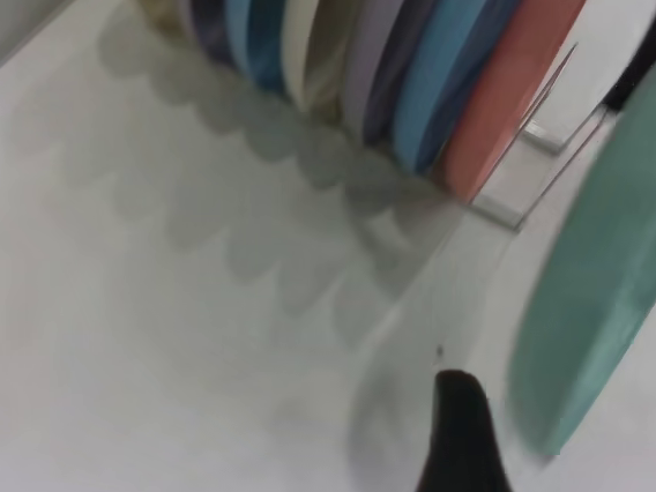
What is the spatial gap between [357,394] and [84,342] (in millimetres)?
155

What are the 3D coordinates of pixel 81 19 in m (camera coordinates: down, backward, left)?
(-0.157, -0.502, 0.170)

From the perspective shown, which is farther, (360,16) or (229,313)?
(229,313)

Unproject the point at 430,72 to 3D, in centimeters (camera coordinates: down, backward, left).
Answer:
(-8.8, -36.1, -5.2)

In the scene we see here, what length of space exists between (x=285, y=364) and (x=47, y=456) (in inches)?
5.18

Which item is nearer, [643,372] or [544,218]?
[643,372]

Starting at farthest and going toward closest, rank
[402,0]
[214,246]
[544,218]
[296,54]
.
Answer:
[544,218] > [214,246] > [296,54] > [402,0]

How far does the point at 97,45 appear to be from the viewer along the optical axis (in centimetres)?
49.4

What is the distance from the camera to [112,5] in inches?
20.26

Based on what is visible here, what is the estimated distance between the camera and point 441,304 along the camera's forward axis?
0.454 metres

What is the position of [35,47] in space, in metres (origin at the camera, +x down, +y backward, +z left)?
(-0.131, -0.482, 0.194)

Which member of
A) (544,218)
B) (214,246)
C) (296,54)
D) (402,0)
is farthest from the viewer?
(544,218)

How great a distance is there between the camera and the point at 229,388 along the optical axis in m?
0.397

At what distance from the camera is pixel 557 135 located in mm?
552

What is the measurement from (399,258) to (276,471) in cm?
16.0

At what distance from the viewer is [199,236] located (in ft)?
1.442

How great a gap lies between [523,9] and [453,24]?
35 mm

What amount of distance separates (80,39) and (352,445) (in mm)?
326

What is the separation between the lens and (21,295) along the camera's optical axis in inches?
15.62

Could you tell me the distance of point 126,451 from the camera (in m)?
0.369

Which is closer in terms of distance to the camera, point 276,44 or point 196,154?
point 276,44

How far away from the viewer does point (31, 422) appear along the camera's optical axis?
0.366 meters

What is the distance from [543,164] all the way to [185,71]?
271mm
